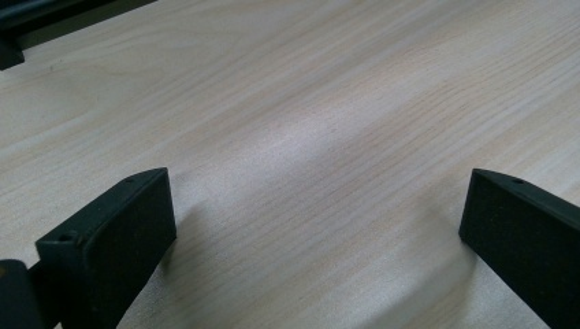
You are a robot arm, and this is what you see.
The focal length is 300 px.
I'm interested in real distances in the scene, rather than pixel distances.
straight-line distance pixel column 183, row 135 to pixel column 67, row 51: 10.5 centimetres
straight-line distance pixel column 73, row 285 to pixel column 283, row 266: 8.3 centimetres
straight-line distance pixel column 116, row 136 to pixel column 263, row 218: 9.5 centimetres
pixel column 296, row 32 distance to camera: 19.7 centimetres
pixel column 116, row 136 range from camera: 16.3 centimetres
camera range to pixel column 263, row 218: 14.1 centimetres
